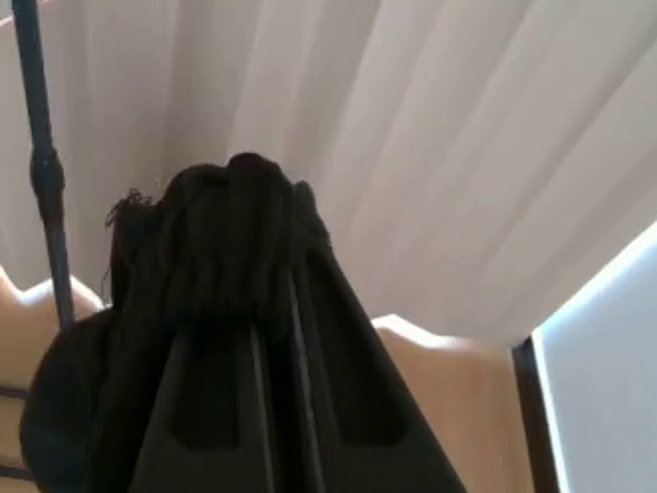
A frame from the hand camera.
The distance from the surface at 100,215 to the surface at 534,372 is 103.6 cm.
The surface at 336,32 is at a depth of 95.6 cm.
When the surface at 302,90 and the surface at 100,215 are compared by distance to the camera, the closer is the surface at 302,90.
